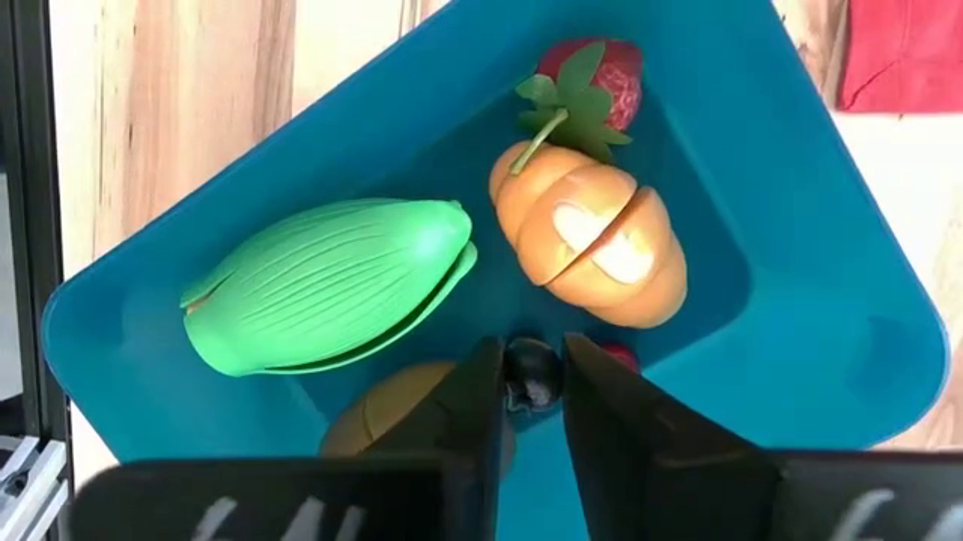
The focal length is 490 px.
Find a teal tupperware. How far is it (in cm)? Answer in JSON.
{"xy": [798, 350], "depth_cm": 14.0}
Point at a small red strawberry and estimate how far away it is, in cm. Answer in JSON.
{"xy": [583, 89], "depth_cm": 12.8}
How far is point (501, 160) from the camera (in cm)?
15.4
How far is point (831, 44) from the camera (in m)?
0.149
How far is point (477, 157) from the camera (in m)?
0.166
